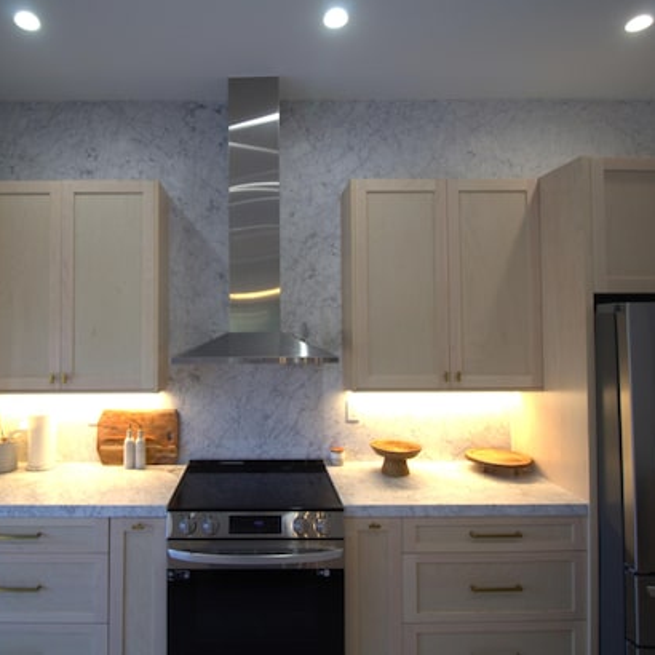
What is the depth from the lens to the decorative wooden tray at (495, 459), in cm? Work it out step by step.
Opposite edges: (464, 456), (534, 465)
True size parallel to the image plane ~ 34.2 cm
Size in pixels = sqrt((534 - 464)**2 + (465 - 456)**2) = 71 px
Focal length ~ 440 px
Depth = focal length * true size / size in pixels = 440 * 34.2 / 71 = 211.9 cm
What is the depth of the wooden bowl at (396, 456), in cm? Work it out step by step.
Opposite edges: (370, 446), (421, 446)
True size parallel to the image plane ~ 24.7 cm
Size in pixels = 421 - 370 = 51 px
Depth = focal length * true size / size in pixels = 440 * 24.7 / 51 = 213.1 cm
